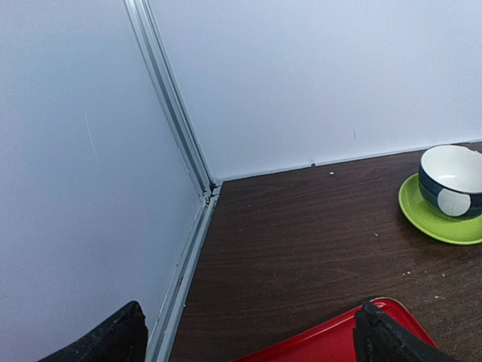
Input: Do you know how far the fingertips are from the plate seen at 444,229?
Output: 278 mm.
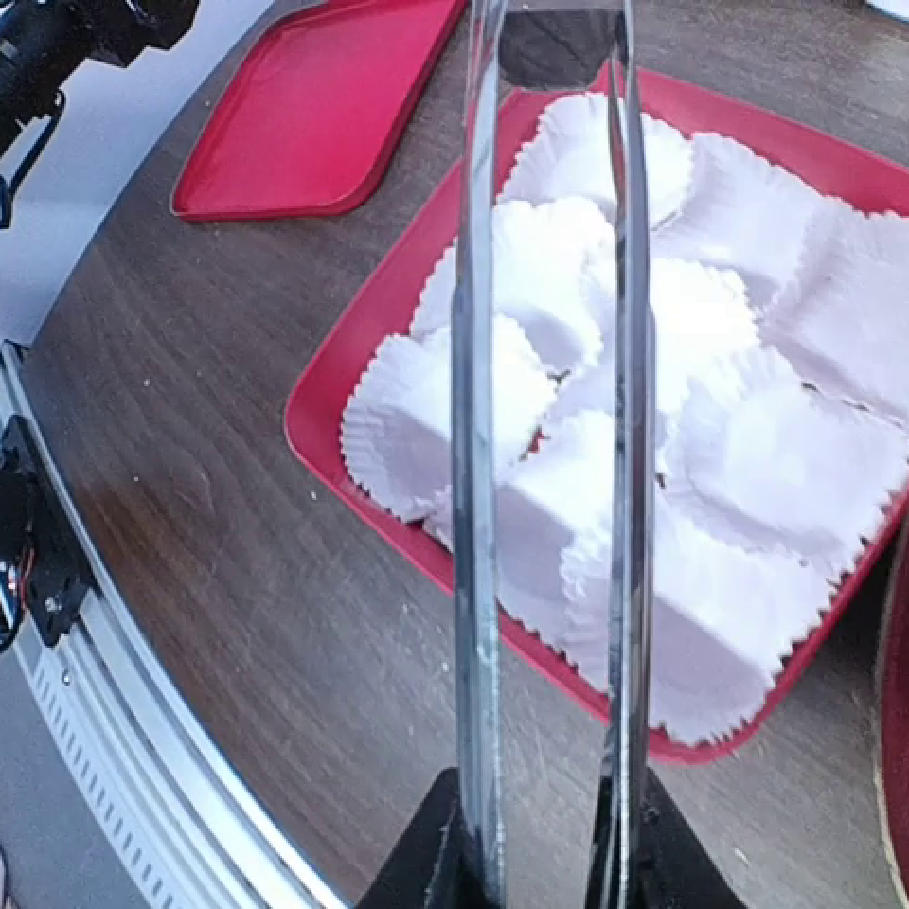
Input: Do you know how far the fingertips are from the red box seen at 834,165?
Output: 197 mm.
